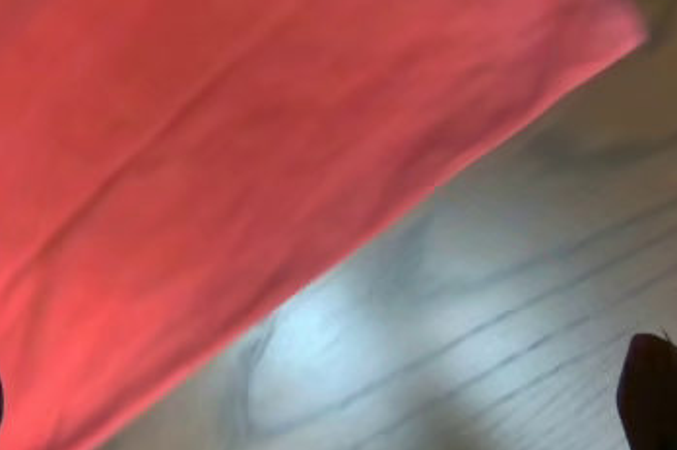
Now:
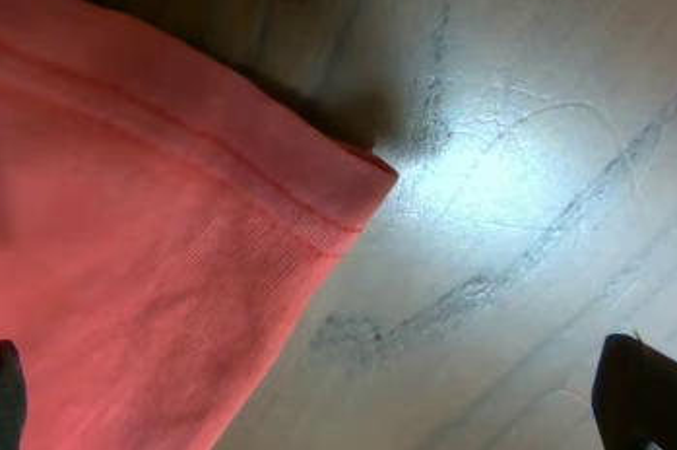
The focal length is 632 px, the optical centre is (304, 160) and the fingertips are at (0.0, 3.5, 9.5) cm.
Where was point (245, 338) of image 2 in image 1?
[524, 101]
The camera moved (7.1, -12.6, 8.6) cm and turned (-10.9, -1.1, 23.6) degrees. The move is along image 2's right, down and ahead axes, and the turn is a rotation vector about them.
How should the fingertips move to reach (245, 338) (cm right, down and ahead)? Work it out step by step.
In image 1: (524, 101)
Lens distortion: small
With the camera's turn undone = (524, 101) rotated by (10.9, 1.1, -23.6) degrees = (479, -114)
Shift in y = -114 - 338 = -452 px
Pixels from centre = -114 - 160 = -274 px
Depth = (focal length × move down - pixels from centre × move ahead) / shift = (632 × (-12.6) - (-274) × 8.6) / (-452) = (-7963.2 - (-2356.4)) / (-452) = -5606.8 / (-452) = 12.4 cm
Right of the camera = (x - centre x) × depth / focal length = (245 - 304) × 12.4 / 632 = -1.2 cm
Down from the camera = (y - centre y) × depth / focal length = (338 - 160) × 12.4 / 632 = 3.5 cm
From the fingertips = (right, down, depth) - fingertips = (-1.2, 3.5, 12.4) - (0.0, 3.5, 9.5) = (-1.2, 0.0, 2.9) cm
If I closed now, would that point be between the fingertips? no
